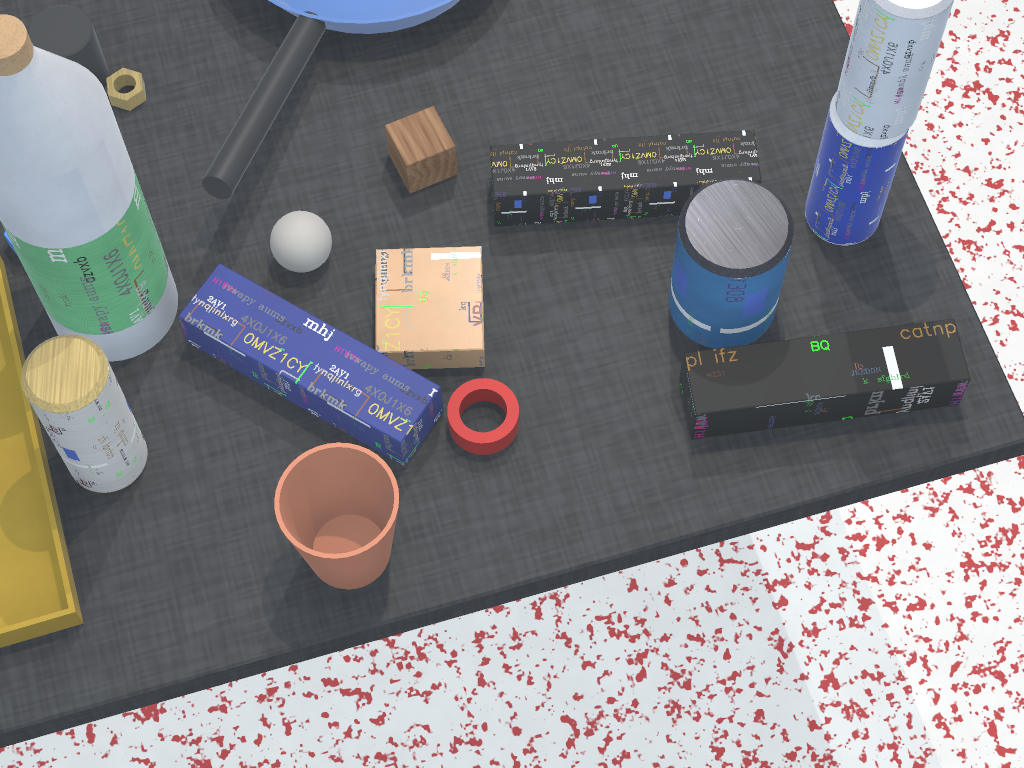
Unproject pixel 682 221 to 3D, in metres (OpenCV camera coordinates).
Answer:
(0.110, -0.104, 1.203)

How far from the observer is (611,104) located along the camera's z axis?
137.3 centimetres

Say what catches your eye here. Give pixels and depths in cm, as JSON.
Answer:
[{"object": "can", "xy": [729, 262], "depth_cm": 118.8}]

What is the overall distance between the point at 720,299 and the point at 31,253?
1.436ft

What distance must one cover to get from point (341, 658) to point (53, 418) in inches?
34.64

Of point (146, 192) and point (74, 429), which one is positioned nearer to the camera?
point (74, 429)

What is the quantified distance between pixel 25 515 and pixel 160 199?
0.832 ft

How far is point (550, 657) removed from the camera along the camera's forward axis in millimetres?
1965

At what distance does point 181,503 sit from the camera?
1.240 meters

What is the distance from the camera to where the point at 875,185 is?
4.086 feet

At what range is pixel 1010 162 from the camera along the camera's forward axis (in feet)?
7.292

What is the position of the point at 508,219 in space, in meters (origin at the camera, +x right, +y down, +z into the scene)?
(-0.002, -0.116, 1.320)

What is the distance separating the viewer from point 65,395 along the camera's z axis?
3.696 feet

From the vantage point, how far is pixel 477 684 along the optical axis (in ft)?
6.409

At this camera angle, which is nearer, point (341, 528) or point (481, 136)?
point (341, 528)

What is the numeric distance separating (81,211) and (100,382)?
103 mm

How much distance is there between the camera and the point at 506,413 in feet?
4.136
